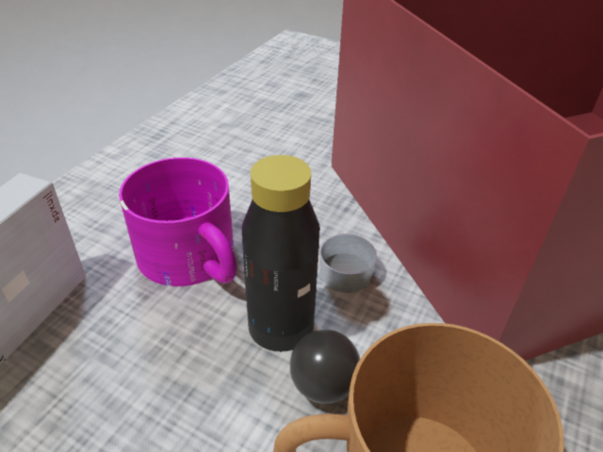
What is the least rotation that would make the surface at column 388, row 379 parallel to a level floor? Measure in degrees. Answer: 84
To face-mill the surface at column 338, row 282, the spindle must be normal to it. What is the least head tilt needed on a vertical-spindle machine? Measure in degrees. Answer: 85
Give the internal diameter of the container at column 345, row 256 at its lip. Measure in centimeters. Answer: 4
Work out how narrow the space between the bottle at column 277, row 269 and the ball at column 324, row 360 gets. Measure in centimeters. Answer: 1
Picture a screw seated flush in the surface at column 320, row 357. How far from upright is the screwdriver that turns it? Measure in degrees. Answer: 23
